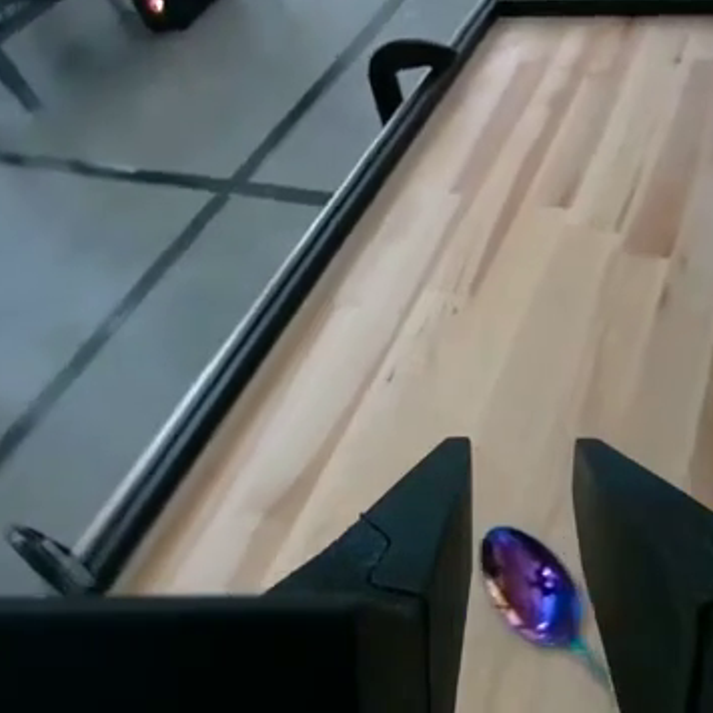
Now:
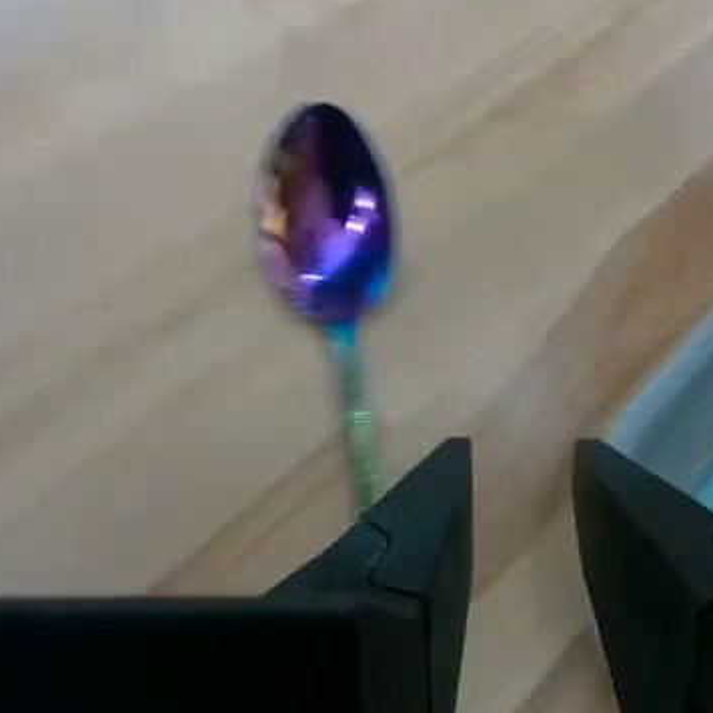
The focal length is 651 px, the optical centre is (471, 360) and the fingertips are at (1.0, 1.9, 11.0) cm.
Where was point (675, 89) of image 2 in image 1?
[657, 357]
